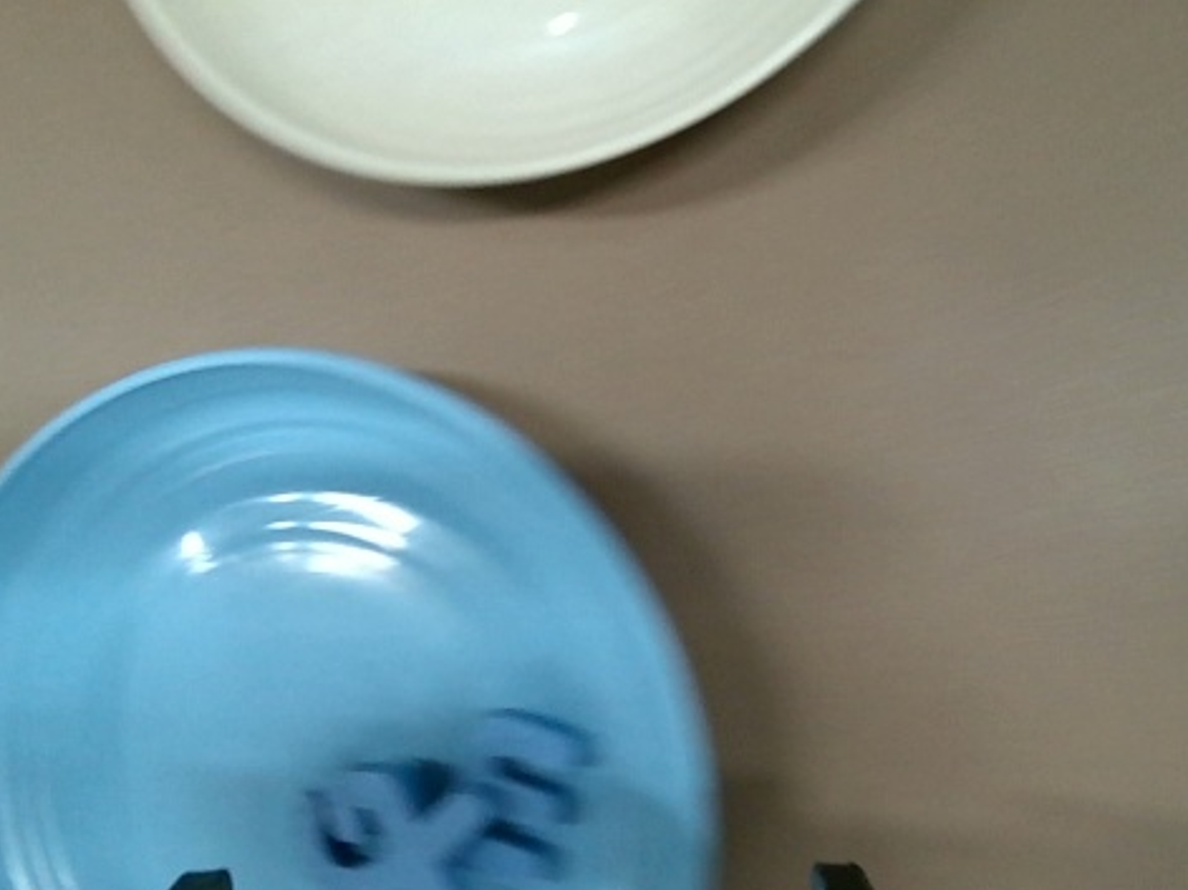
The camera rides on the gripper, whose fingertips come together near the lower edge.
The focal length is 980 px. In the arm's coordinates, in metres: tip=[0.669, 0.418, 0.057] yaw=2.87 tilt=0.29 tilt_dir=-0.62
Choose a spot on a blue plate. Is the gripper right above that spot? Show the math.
Blue plate: at (250, 596)
Spot straight below the gripper: (602, 795)
Gap right in the picture ≈ -0.089 m
Gap up in the picture ≈ 0.043 m
Picture right, in the arm's axes = (cos(yaw), sin(yaw)) = (cos(2.87), sin(2.87)) = (-0.963, 0.268)
Picture up, in the arm's axes = (-sin(yaw), cos(yaw)) = (-0.268, -0.963)
Move = gap right × picture right + gap up × picture up = -0.089 × (-0.963, 0.268) + 0.043 × (-0.268, -0.963) = (0.074, -0.065) m
Goal = tip + move = (0.669, 0.418) + (0.074, -0.065) = (0.743, 0.353) m
Distance to move = √(0.074² + (-0.065)²) = 0.098 m
Lined up (within 0.02 m)? 0.098 ≥ 0.02, so no
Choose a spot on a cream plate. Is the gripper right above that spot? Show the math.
Cream plate: at (402, 49)
Spot straight below the gripper: (602, 795)
Gap right in the picture ≈ -0.045 m
Gap up in the picture ≈ 0.168 m
Picture right, in the arm's axes = (cos(yaw), sin(yaw)) = (cos(2.87), sin(2.87)) = (-0.963, 0.268)
Picture up, in the arm's axes = (-sin(yaw), cos(yaw)) = (-0.268, -0.963)
Move = gap right × picture right + gap up × picture up = -0.045 × (-0.963, 0.268) + 0.168 × (-0.268, -0.963) = (-0.002, -0.174) m
Goal = tip + move = (0.669, 0.418) + (-0.002, -0.174) = (0.667, 0.244) m
Distance to move = √((-0.002)² + (-0.174)²) = 0.174 m
Lined up (within 0.02 m)? 0.174 ≥ 0.02, so no
